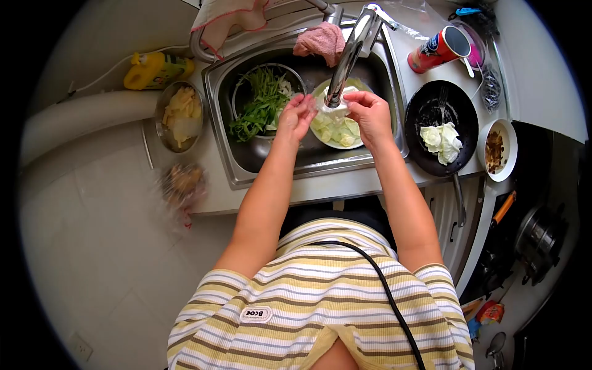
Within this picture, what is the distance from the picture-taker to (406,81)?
397mm

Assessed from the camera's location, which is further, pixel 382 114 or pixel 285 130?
pixel 285 130

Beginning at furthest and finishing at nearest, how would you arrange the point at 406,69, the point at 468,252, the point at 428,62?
1. the point at 468,252
2. the point at 406,69
3. the point at 428,62

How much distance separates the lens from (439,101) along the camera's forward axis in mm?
387

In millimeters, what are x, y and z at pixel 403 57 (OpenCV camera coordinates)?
(268, -358, 369)

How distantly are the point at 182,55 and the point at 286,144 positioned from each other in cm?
47.3

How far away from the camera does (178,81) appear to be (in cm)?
42.8

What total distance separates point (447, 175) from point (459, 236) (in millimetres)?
531

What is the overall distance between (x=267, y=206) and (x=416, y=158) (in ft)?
1.392

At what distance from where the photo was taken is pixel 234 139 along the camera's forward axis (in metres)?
0.591

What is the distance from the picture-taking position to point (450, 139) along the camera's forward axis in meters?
0.388

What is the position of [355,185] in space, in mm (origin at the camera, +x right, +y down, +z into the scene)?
(146, -10, 536)

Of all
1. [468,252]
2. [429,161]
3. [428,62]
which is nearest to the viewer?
[428,62]

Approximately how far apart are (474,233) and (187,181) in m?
1.105

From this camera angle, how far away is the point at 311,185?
54.8 cm

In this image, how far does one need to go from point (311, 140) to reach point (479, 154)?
585 mm

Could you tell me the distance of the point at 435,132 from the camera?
0.408 m

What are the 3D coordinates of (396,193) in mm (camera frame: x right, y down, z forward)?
(162, 9, 309)

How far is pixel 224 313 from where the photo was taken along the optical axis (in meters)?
0.157

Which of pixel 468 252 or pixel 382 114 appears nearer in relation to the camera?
pixel 382 114

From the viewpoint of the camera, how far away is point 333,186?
1.776 ft

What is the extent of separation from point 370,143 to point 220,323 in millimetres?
355
